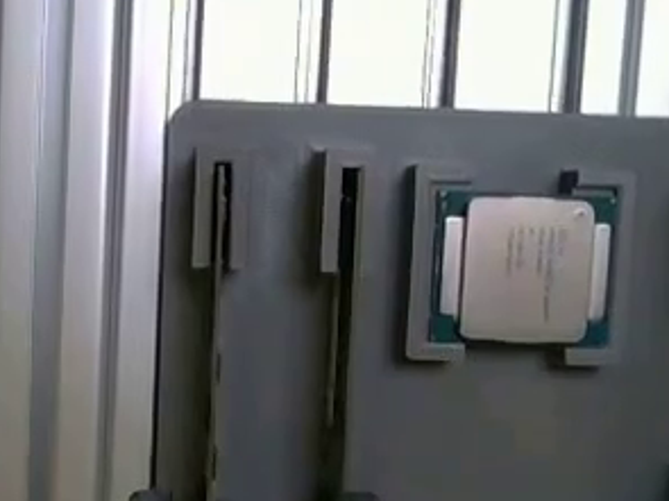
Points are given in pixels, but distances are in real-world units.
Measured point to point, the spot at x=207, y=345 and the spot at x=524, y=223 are 101 mm apart.
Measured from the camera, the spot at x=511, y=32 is 292 mm away.
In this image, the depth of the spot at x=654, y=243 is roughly 293 mm.
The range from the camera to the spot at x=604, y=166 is 290 mm.
